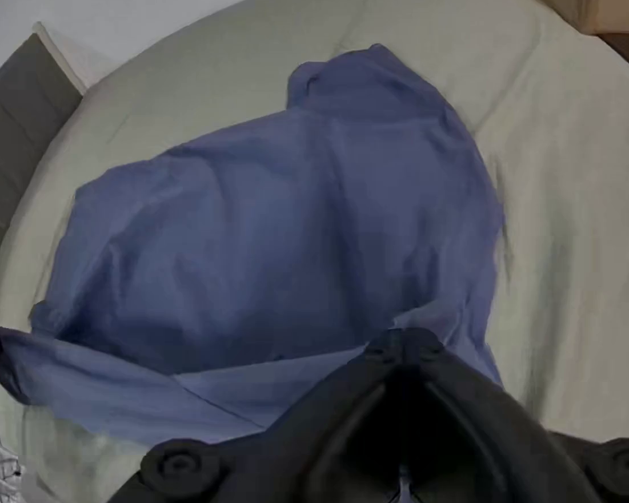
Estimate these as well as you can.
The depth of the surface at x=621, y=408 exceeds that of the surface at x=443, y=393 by 5.9 cm.
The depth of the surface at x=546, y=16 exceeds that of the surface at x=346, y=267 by 6.5 cm.
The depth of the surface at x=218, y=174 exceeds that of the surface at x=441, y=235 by 11.9 cm.
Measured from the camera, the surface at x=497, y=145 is 24.9 cm away.
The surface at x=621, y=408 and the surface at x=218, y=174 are 41.6 cm apart.
